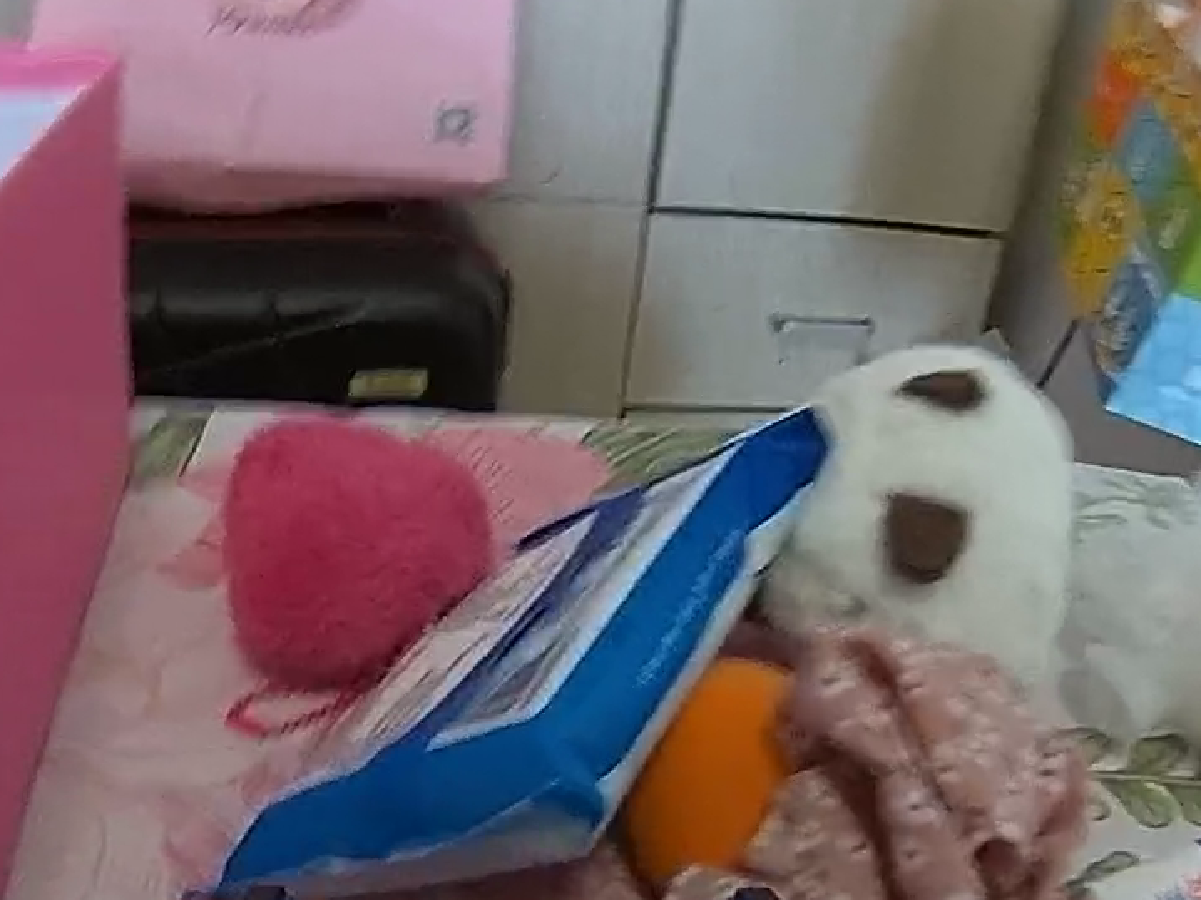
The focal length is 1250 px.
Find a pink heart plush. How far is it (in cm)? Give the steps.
Position in the image: (347, 564)
Endpoints: (219, 556), (499, 556)
Apparent size = 499 − 219 = 280 px
True size ≈ 5.9 cm
Distance = focal length × true size ÷ apparent size = 1250 × 5.9 ÷ 280 = 26.3 cm
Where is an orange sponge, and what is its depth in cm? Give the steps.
Position in the image: (703, 775)
Endpoints: (650, 896), (771, 665)
Apparent size = √((771 − 650)² + (896 − 665)²) = 261 px
True size ≈ 4.4 cm
Distance = focal length × true size ÷ apparent size = 1250 × 4.4 ÷ 261 = 21.1 cm
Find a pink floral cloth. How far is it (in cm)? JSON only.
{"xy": [937, 797], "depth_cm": 17.5}
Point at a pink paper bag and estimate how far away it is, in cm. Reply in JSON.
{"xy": [288, 9], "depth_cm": 71.6}
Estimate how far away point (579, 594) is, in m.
0.218
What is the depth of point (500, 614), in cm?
23.5
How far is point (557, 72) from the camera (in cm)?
88.6
